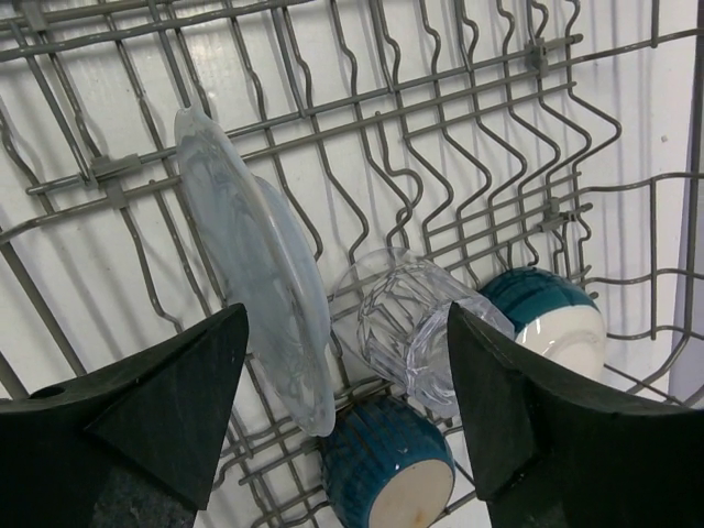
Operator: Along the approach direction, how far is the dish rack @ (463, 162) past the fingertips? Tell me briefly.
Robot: Roughly 0.169 m ahead of the tips.
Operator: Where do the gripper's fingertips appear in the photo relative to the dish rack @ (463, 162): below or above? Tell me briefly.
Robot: The gripper's fingertips appear below the dish rack @ (463, 162) in the photo.
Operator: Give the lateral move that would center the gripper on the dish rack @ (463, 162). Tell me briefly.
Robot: I'd say 0.077 m to the right.
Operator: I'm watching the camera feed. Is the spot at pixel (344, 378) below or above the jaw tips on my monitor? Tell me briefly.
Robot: The spot at pixel (344, 378) appears below the jaw tips in the 2D image.
